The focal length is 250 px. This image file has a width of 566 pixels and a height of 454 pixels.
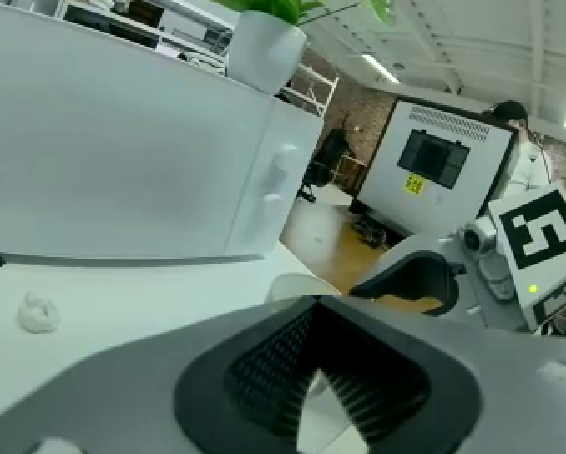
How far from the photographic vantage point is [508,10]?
1.357 m

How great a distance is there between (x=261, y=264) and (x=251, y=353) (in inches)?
14.43

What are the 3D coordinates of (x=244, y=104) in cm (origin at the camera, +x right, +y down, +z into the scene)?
(-4.8, -14.3, 27.3)

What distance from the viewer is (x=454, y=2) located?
1.690 m

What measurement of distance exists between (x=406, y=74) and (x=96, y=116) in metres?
4.966

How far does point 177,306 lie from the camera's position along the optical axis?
292 millimetres

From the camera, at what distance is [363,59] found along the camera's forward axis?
371.7cm

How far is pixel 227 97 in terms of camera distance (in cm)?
25.8

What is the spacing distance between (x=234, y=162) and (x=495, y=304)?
0.999 ft

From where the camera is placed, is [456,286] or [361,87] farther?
[361,87]

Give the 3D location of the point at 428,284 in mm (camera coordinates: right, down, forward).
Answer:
(136, 59, 219)

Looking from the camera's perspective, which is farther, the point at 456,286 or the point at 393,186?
the point at 393,186

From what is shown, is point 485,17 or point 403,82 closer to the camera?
point 485,17

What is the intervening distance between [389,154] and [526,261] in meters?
0.743

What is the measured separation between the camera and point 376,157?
82.9 centimetres

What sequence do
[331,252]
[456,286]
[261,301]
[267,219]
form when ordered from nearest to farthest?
[456,286] < [261,301] < [267,219] < [331,252]

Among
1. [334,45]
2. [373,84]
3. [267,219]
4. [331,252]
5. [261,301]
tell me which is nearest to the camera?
[261,301]

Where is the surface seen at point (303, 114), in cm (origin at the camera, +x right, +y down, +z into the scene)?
(2.7, -15.6, 32.6)

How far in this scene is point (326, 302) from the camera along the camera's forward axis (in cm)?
10.4

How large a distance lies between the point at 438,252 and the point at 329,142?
3272 millimetres

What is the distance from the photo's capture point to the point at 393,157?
0.782 metres

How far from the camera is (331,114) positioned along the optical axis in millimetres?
4229

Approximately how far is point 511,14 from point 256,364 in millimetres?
3403
